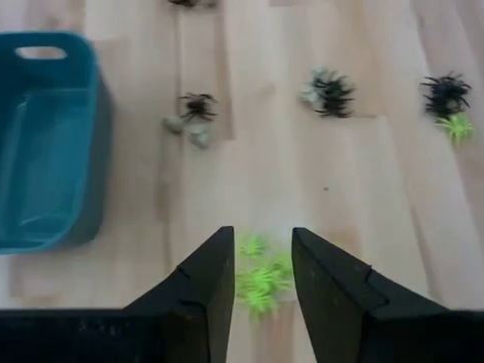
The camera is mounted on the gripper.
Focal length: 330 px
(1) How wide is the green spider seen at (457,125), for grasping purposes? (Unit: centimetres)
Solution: Somewhere near 2.3 centimetres.
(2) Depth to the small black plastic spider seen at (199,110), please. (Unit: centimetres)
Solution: It's 27.4 centimetres away.
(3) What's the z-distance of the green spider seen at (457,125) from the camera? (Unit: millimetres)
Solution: Looks like 267 millimetres.
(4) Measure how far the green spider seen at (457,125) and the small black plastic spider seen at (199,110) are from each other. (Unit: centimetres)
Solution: About 21.4 centimetres, straight-line.
